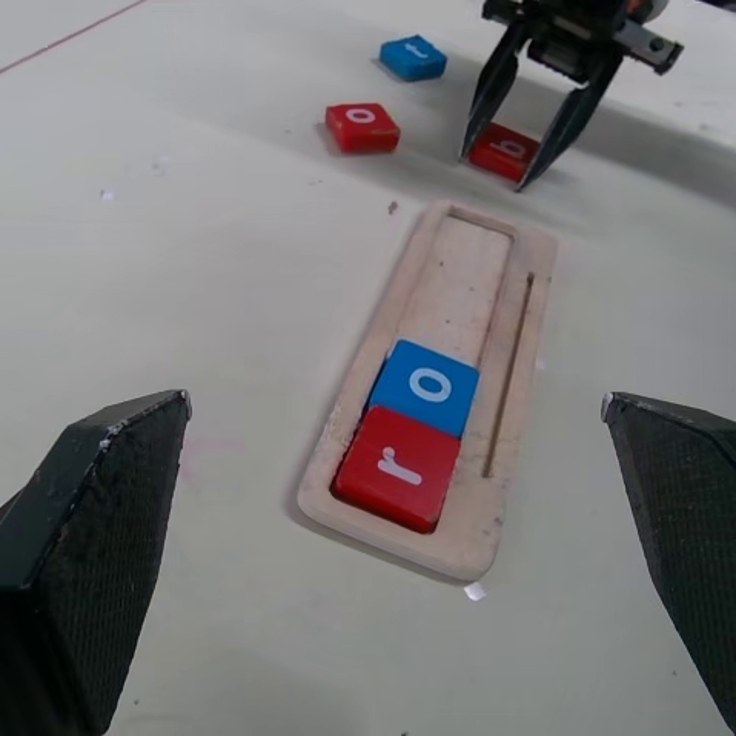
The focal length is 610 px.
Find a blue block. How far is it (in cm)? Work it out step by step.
Pixel: (415, 57)
Endpoints: (380, 63), (444, 55)
Span in the image = √((444 − 380)² + (63 − 55)²) = 64 px
Real span ≈ 3.8 cm
Depth = focal length × real span / span in the image = 610 × 3.8 / 64 = 36.2 cm
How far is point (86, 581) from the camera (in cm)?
6.6
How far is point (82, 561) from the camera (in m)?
0.065
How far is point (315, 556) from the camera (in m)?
0.165
